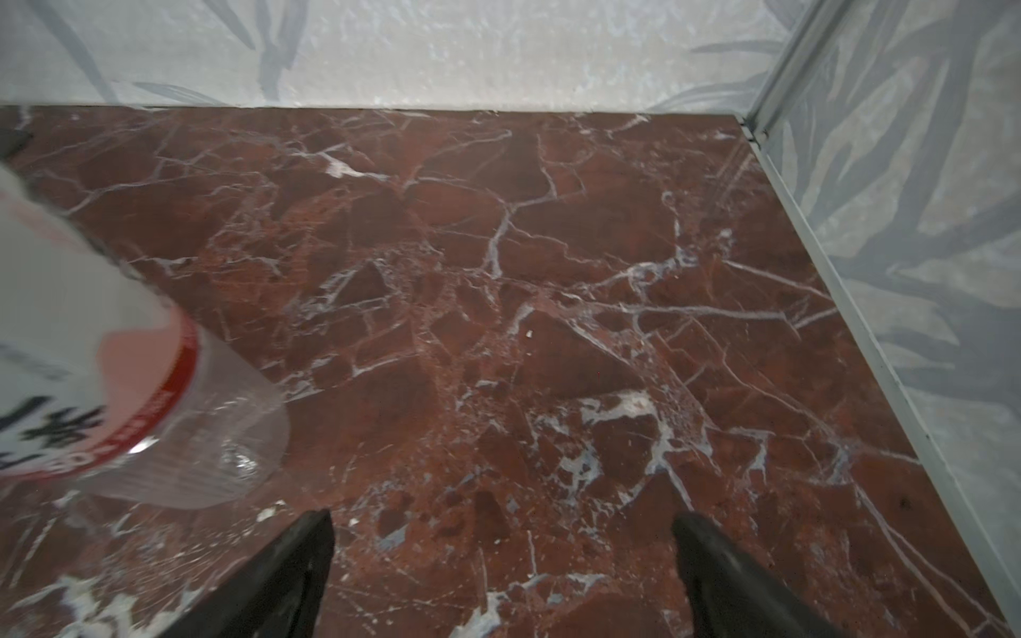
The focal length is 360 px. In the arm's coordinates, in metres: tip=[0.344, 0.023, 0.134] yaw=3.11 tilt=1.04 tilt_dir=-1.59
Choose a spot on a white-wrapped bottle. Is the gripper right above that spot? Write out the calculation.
White-wrapped bottle: pixel (136, 410)
Spot straight below the gripper: (504, 551)
Gap right in the picture ≈ -0.133 m
Gap up in the picture ≈ 0.036 m
Picture right, in the arm's axes = (cos(yaw), sin(yaw)) = (cos(3.11), sin(3.11)) = (-1.000, 0.032)
Picture up, in the arm's axes = (-sin(yaw), cos(yaw)) = (-0.032, -1.000)
Move = gap right · picture right + gap up · picture up = -0.133 · (-1.000, 0.032) + 0.036 · (-0.032, -1.000) = (0.132, -0.040) m
New position = tip + move = (0.344, 0.023) + (0.132, -0.040) = (0.476, -0.017) m
Length of the move = √(0.132² + (-0.040)²) = 0.138 m
Lined up (within 0.02 m)? 0.138 ≥ 0.02, so no
